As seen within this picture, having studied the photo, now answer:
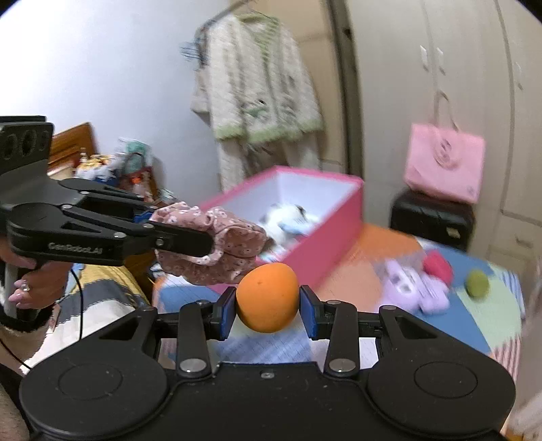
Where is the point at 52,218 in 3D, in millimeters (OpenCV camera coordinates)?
(-134, -10, 115)

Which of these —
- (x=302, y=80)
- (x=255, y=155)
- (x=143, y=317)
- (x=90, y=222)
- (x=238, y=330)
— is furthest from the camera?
(x=255, y=155)

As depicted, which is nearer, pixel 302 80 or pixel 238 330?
pixel 238 330

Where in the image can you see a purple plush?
[416, 288]

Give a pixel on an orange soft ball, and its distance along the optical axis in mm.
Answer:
(267, 297), 126 mm

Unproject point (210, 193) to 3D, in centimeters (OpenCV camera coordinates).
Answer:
(-40.0, -29.8, 174.4)

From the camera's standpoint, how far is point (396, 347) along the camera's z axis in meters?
0.06

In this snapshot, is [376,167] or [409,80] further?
[376,167]

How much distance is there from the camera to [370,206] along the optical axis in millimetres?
1198

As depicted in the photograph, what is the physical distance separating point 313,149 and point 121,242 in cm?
135.0

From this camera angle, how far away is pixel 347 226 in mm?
417

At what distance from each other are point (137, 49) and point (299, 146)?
1161mm

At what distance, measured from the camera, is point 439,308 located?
0.918ft

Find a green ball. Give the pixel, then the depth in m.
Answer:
(478, 284), 0.277 m

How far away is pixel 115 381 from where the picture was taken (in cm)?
4.5

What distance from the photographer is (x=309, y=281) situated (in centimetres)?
34.9

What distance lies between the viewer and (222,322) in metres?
0.10

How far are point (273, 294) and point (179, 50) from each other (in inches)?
67.18

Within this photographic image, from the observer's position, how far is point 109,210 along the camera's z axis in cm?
18.3

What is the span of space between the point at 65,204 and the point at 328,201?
0.47 m

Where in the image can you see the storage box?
[325, 217]
